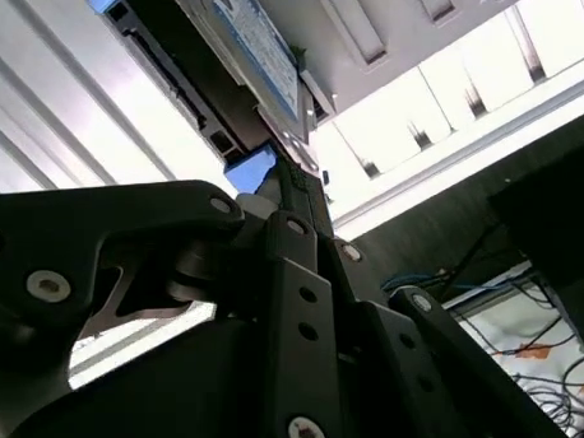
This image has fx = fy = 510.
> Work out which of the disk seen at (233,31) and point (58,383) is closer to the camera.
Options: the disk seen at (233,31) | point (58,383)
point (58,383)
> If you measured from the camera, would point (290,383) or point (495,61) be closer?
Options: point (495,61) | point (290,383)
point (290,383)
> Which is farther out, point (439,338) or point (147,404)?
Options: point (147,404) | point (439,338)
point (439,338)
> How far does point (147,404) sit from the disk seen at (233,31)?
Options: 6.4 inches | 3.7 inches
6.4 inches
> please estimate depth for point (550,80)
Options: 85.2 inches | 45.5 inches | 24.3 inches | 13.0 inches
13.0 inches
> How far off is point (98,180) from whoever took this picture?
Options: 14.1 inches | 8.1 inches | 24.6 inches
14.1 inches
